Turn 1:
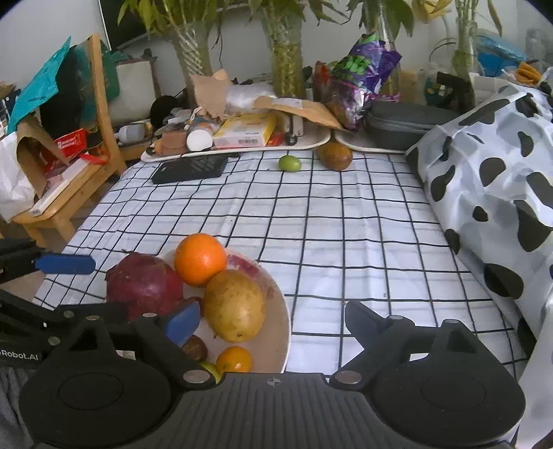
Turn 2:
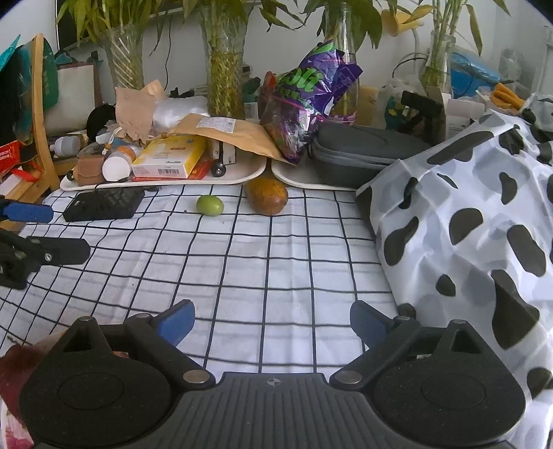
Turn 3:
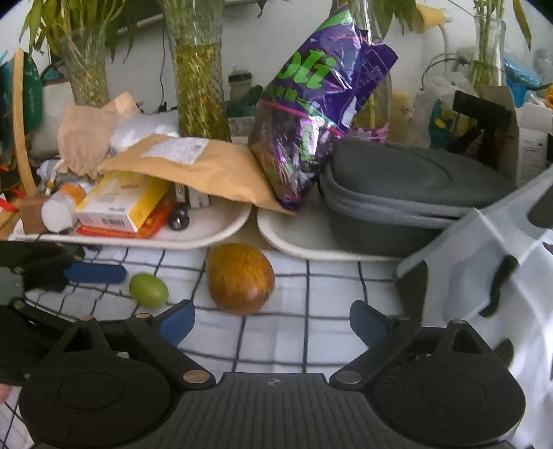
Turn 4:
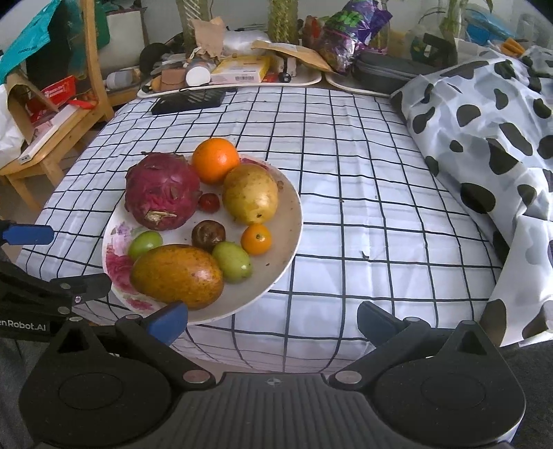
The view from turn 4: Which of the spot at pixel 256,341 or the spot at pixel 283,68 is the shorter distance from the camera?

spot at pixel 256,341

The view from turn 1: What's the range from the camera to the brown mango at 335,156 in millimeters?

383

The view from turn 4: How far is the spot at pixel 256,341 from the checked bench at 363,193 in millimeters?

198

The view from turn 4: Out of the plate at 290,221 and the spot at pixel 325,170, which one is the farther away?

spot at pixel 325,170

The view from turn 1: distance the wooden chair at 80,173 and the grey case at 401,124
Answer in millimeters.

918

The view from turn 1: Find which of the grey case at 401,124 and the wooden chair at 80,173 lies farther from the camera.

wooden chair

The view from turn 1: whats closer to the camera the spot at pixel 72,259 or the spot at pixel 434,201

spot at pixel 72,259

